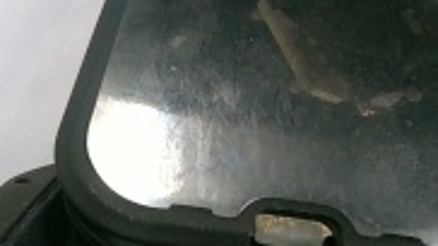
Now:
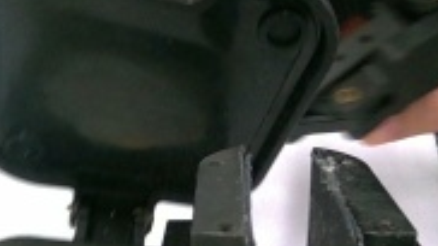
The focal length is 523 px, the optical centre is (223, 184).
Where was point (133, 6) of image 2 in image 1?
moved
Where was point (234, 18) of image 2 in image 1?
moved
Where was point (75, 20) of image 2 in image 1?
moved
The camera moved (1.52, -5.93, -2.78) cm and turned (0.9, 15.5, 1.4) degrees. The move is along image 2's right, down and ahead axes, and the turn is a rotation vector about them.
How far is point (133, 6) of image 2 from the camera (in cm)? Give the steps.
Match in image 1: it moved, so can't triangulate
Depth ≈ 9.8 cm
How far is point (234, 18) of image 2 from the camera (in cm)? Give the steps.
Match in image 1: it moved, so can't triangulate
Depth ≈ 10.0 cm
